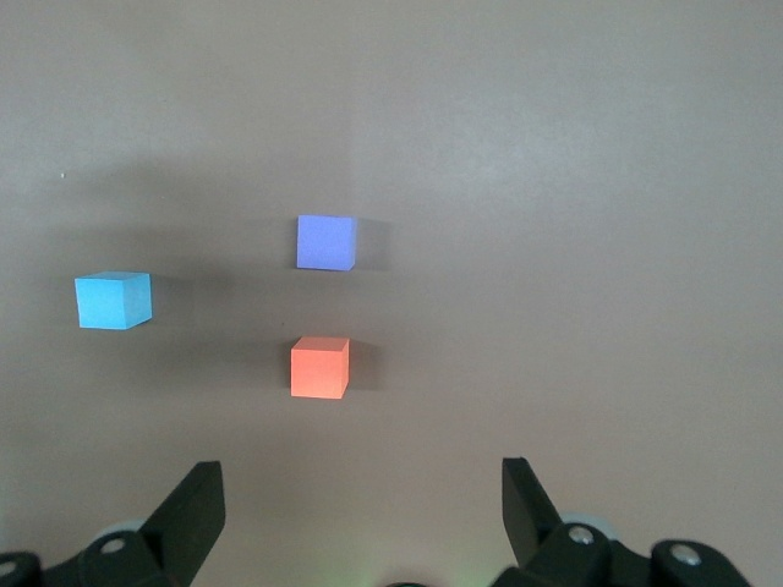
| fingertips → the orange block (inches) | 16.0 |
